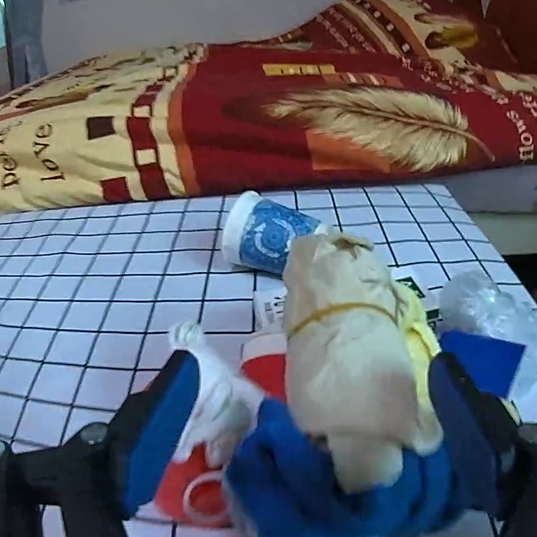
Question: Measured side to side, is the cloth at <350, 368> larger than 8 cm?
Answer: no

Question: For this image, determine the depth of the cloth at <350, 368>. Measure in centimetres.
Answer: about 12.2 cm

